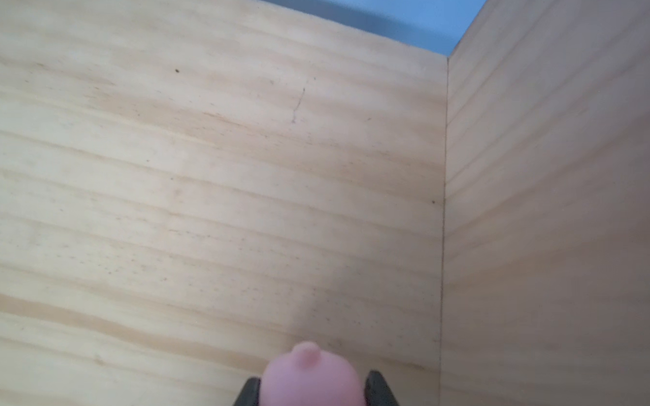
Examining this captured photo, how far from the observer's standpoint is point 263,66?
151 mm

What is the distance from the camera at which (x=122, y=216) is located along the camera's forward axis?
114 millimetres

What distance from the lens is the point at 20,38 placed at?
0.433ft

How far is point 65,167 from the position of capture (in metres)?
0.117

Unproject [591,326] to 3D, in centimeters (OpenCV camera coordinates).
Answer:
(5.5, 2.4, 7.1)

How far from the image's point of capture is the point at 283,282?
0.387ft

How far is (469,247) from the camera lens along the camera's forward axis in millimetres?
119

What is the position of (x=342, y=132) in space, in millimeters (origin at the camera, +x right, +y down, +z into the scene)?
(7, -29, 146)

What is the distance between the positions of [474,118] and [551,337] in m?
0.085

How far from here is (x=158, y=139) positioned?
128 millimetres

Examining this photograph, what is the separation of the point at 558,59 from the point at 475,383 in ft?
0.300

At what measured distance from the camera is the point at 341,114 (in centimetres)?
15.0

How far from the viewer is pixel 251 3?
0.536 feet

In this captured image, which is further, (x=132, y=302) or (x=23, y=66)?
(x=23, y=66)

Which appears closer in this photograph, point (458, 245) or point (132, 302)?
point (132, 302)

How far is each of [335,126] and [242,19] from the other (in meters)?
0.070

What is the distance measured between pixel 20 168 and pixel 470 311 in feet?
0.545

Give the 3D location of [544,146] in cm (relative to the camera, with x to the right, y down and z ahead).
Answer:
(6.1, -1.5, 9.6)

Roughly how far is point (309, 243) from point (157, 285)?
56 mm

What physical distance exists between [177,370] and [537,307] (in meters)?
0.105
